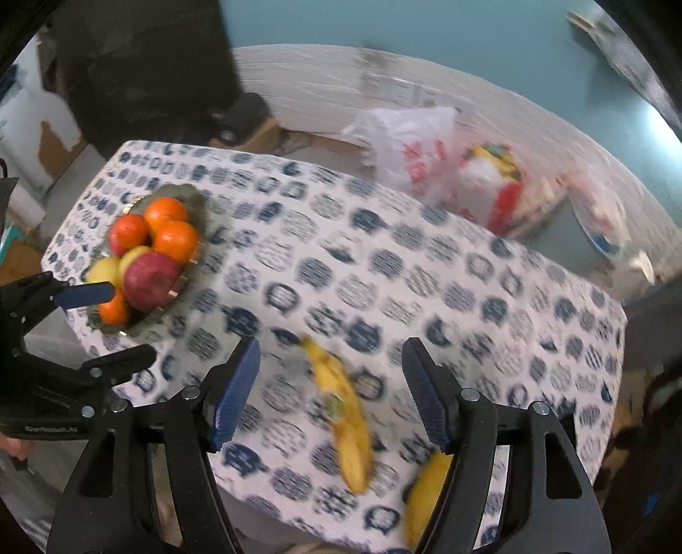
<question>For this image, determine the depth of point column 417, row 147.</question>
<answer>0.606 m.</answer>
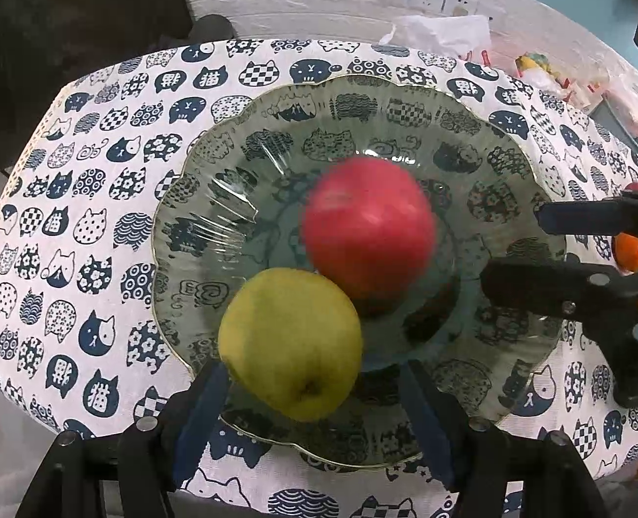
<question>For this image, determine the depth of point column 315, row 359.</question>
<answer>0.110 m.</answer>
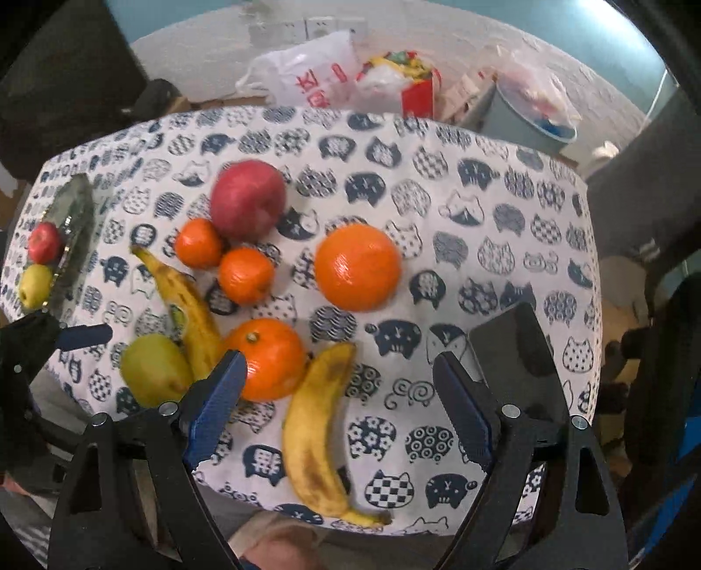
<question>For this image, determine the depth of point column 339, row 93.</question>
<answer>0.583 m.</answer>
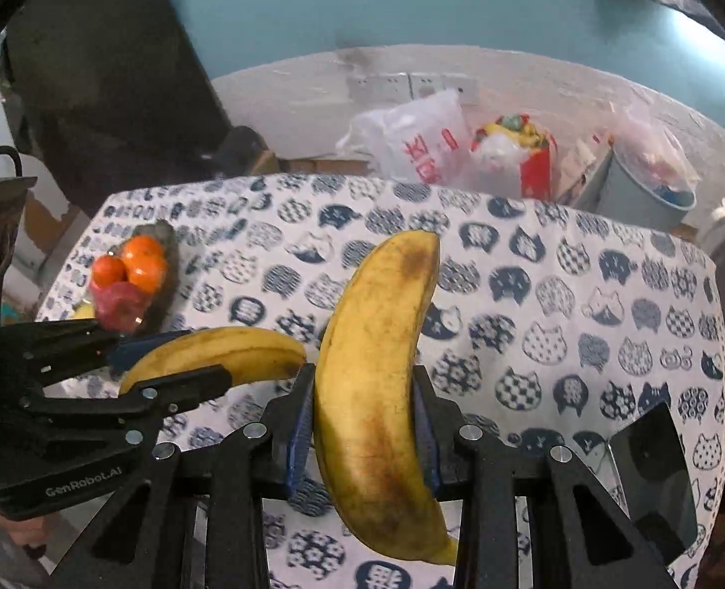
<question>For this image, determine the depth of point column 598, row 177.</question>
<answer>0.523 m.</answer>
